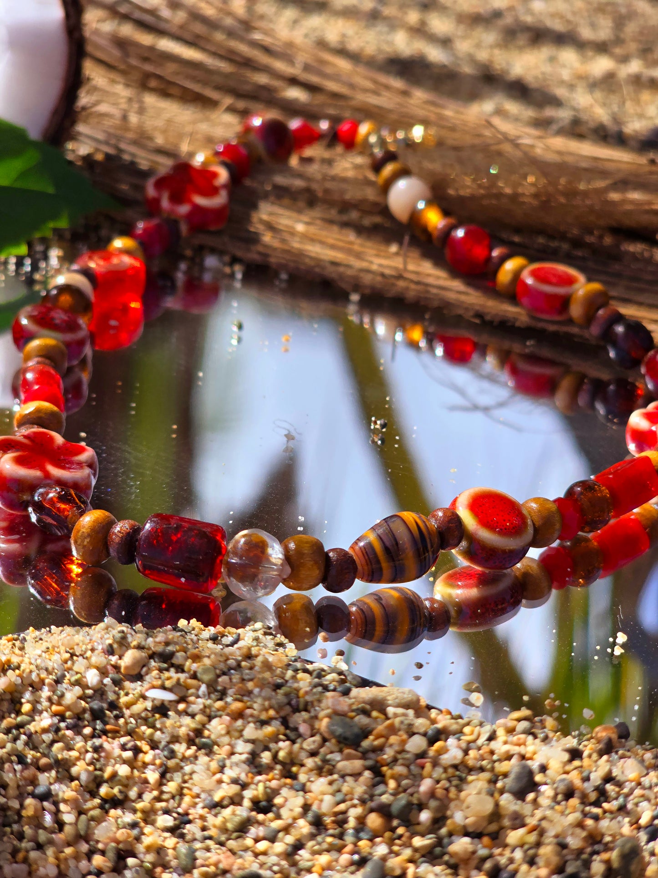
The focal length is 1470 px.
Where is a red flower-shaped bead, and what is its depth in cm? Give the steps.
Location: (191, 196)
Opposite edges: (145, 192), (228, 199)
Size in the image = sqrt((228 - 145)**2 + (199 - 192)**2) = 83 px
True size ~ 1.8 cm
Distance from the camera = focal length * true size / size in the image = 1470 * 1.8 / 83 = 31.9 cm
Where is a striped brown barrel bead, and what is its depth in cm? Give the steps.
Location: (396, 549)
Opposite edges: (356, 565), (438, 533)
Size in the image = sqrt((438 - 356)**2 + (565 - 533)**2) = 88 px
True size ~ 1.4 cm
Distance from the camera = focal length * true size / size in the image = 1470 * 1.4 / 88 = 23.4 cm
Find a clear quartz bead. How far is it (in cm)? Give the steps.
Location: (254, 565)
Opposite edges: (249, 600), (259, 530)
Size in the image = sqrt((259 - 249)**2 + (600 - 530)**2) = 71 px
True size ~ 1.1 cm
Distance from the camera = focal length * true size / size in the image = 1470 * 1.1 / 71 = 22.8 cm
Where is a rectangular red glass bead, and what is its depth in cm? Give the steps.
Location: (181, 552)
Opposite edges: (138, 541), (221, 562)
Size in the image = sqrt((221 - 138)**2 + (562 - 541)**2) = 86 px
True size ~ 1.3 cm
Distance from the camera = focal length * true size / size in the image = 1470 * 1.3 / 86 = 22.2 cm
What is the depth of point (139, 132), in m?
0.352
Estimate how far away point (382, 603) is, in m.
0.226
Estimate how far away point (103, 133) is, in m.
0.349
